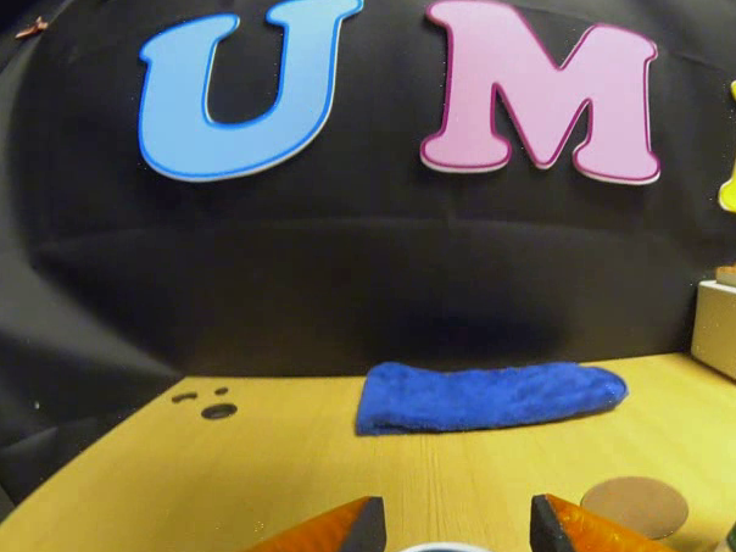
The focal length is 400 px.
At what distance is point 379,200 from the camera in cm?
50.3

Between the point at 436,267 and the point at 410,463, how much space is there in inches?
11.35

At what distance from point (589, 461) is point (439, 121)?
48.4 cm

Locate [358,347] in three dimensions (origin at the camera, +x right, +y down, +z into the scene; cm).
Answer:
(-1.6, 12.1, 58.7)

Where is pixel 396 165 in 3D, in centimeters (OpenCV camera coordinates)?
(3.1, -16.1, 48.7)

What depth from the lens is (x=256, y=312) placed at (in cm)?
57.8

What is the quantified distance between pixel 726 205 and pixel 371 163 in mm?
562

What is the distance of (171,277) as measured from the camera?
0.555 m

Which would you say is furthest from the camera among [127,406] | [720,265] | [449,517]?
[127,406]

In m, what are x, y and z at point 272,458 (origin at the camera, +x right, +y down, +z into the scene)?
(-0.119, 0.226, 0.395)

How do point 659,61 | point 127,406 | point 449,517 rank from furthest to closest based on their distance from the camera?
1. point 127,406
2. point 659,61
3. point 449,517

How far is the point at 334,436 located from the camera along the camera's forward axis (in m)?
0.442

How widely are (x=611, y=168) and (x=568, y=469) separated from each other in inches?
17.18

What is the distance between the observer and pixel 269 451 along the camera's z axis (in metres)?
0.412

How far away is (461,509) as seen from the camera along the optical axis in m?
0.273

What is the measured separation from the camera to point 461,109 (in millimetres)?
455

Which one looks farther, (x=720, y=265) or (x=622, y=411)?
(x=720, y=265)

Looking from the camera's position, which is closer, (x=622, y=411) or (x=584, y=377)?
(x=622, y=411)

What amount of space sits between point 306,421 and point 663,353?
2.011 ft

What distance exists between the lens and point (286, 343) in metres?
0.599

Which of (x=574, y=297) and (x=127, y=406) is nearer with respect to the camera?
(x=574, y=297)

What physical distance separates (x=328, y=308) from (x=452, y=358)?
0.205m

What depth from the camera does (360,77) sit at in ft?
1.494
